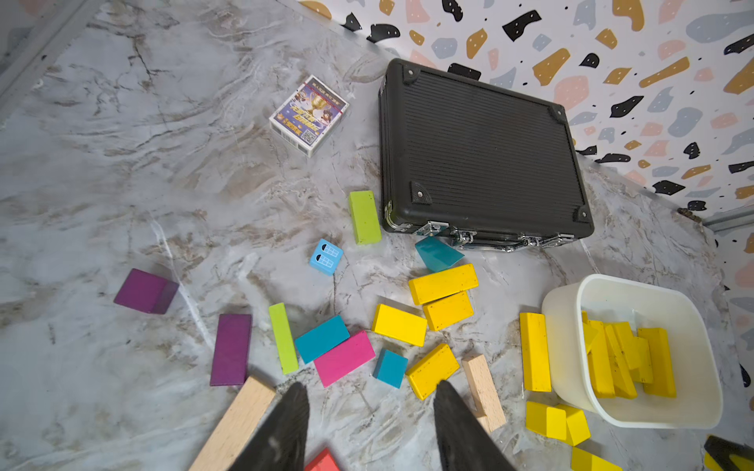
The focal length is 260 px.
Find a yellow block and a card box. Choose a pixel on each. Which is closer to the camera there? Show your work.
Yellow block: pixel (432, 369), depth ≈ 29.8 cm
Card box: pixel (308, 114), depth ≈ 32.8 cm
Compare the depths: 29.8 < 32.8
Answer: yellow block
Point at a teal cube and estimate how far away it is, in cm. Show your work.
Position in the image: (391, 367)
Edge pixels: (377, 363), (404, 373)
Span in the image = √((404 − 377)² + (373 − 363)²) = 29 px
True span ≈ 3.2 cm
Distance = focal length × true span / span in the image = 260 × 3.2 / 29 = 28.7 cm
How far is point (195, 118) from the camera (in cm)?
30.6
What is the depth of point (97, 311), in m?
0.24
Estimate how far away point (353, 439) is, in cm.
27.0
